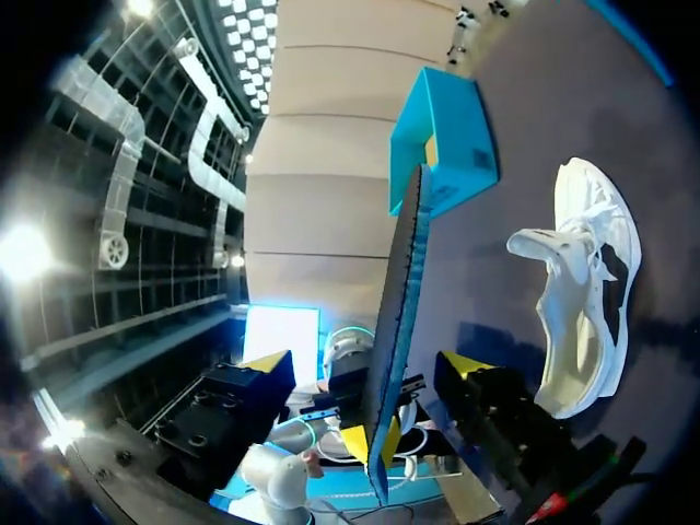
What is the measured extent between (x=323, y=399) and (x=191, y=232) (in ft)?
21.279

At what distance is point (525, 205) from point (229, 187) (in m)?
7.335

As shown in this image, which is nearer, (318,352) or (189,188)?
(318,352)

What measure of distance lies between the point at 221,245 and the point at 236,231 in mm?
750

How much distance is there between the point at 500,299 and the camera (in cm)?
38.2

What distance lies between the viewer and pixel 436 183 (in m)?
0.435

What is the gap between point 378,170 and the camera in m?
1.799

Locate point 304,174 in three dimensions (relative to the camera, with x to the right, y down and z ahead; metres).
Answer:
(-0.494, -0.773, 1.726)

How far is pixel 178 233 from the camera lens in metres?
4.223

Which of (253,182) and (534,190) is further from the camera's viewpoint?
(253,182)

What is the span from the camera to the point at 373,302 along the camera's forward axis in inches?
80.53

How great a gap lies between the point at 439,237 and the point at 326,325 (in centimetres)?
161.0

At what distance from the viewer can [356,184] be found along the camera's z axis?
179.4cm

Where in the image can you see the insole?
(399, 284)

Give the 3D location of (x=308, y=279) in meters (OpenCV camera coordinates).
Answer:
(-0.486, 0.089, 1.955)

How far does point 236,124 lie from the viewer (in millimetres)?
5030

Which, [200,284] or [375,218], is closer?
[375,218]

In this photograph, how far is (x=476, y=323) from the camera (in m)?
0.456
